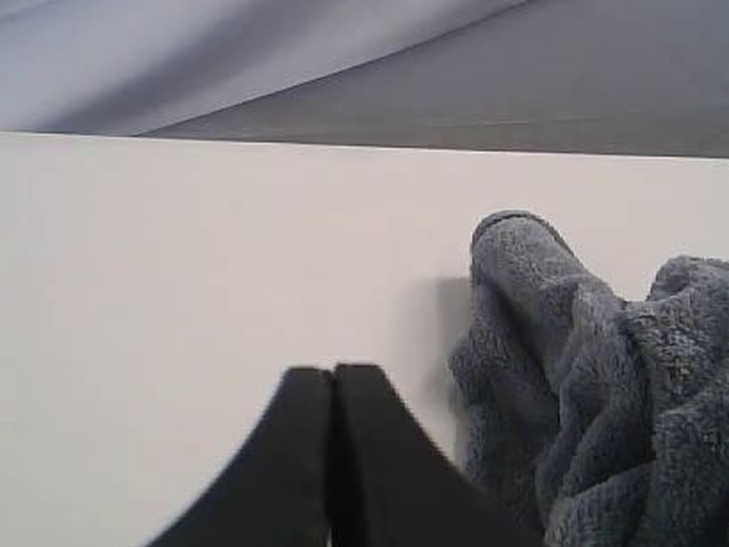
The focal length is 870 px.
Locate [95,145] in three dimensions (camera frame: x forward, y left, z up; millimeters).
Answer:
(691, 216, 103)

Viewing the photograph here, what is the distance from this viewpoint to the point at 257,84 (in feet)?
3.604

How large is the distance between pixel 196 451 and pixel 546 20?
811mm

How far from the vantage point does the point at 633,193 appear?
63.1 centimetres

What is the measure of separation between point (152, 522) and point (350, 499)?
11.34 inches

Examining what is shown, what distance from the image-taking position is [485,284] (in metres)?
0.447

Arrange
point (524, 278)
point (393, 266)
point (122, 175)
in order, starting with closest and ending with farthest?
point (524, 278) < point (393, 266) < point (122, 175)

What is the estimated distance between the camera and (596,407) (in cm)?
33.5

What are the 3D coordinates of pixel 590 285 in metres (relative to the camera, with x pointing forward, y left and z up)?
(0.393, -0.099, -0.005)

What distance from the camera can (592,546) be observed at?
307 millimetres

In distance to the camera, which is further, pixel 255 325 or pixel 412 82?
pixel 412 82

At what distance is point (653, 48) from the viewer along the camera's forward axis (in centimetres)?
107.2

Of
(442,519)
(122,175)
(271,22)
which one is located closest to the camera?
(442,519)

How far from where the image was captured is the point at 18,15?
3.485 ft

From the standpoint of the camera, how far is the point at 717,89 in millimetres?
1102

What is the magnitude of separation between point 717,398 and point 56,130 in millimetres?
1023

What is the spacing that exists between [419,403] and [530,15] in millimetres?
740

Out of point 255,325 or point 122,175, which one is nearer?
point 255,325

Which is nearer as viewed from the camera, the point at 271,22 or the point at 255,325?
the point at 255,325

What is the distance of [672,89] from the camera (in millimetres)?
1100

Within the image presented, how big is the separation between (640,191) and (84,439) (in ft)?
1.381

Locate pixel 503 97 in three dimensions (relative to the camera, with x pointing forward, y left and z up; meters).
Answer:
(1.101, -0.174, 0.222)

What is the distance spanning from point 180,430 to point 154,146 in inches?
13.40
